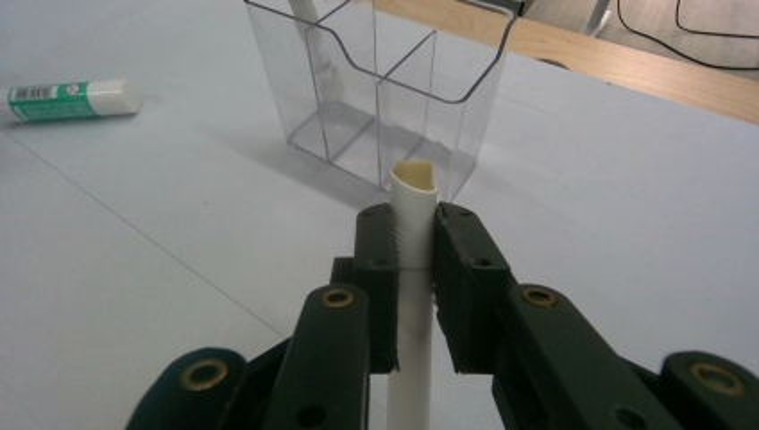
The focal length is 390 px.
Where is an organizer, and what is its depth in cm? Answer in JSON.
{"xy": [383, 85], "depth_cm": 18.2}
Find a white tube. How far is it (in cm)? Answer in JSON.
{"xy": [412, 185], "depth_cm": 10.0}
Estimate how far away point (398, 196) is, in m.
0.098
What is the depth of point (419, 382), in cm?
10.9
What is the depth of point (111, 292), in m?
0.214
